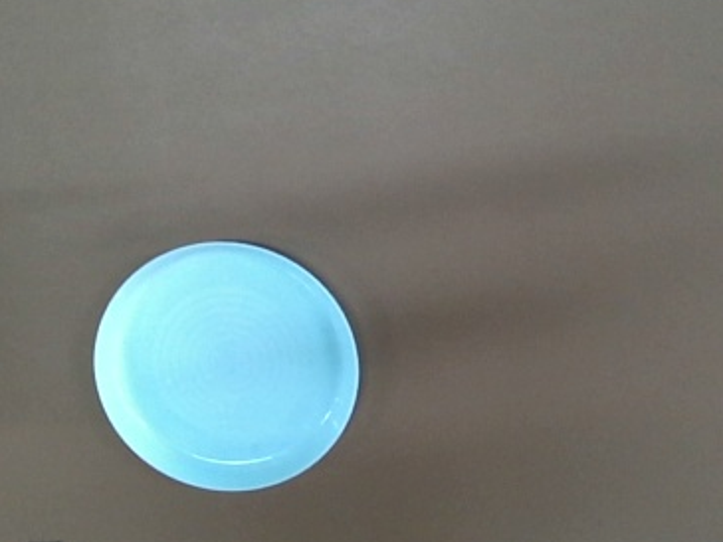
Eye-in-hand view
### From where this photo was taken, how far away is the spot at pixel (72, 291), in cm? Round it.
approx. 54 centimeters

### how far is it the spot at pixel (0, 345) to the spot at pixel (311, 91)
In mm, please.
approx. 289 millimeters

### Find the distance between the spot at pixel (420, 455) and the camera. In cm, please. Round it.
approx. 57 centimeters

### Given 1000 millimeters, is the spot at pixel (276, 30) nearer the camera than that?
yes

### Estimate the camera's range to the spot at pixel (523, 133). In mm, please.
approx. 511 millimeters

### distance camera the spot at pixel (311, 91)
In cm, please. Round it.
approx. 51 centimeters

